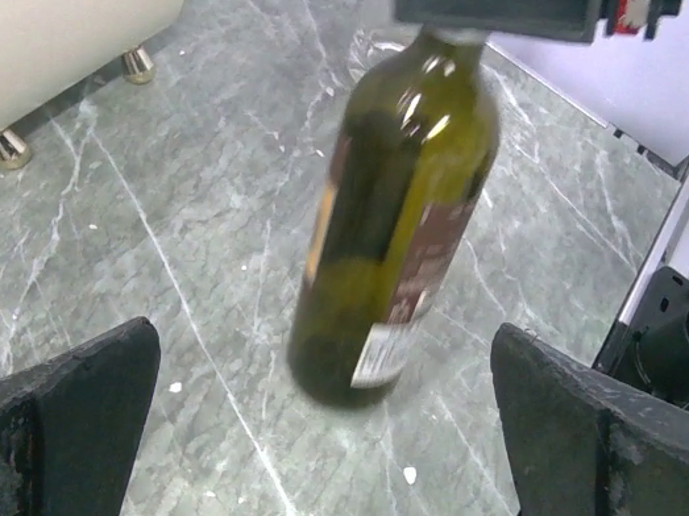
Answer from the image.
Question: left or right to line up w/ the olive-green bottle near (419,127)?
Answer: Right.

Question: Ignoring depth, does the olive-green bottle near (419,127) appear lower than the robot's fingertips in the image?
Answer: No.

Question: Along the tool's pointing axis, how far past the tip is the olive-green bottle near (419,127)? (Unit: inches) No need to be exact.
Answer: Roughly 5 inches.

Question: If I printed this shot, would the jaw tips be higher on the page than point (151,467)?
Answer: Yes.

